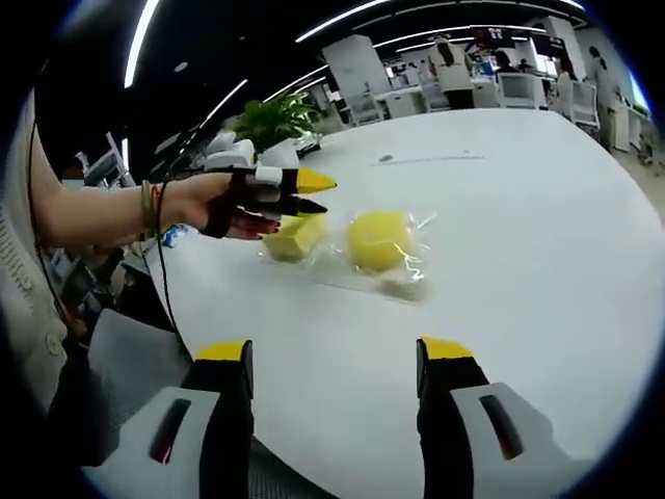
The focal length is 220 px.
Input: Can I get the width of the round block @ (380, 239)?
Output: ~0.079 metres
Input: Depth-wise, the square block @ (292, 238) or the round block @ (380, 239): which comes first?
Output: the round block
